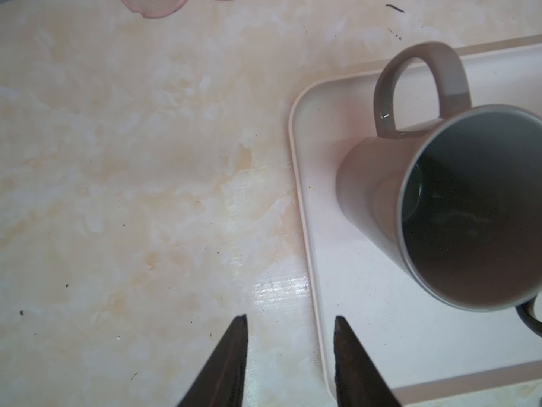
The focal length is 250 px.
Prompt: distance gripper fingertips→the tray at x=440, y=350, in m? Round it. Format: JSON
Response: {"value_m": 0.21}

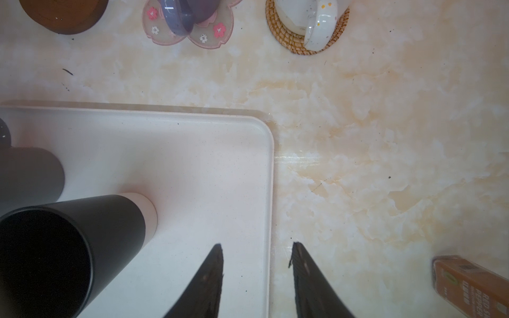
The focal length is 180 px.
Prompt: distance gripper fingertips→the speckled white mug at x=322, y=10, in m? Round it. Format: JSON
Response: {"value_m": 0.17}

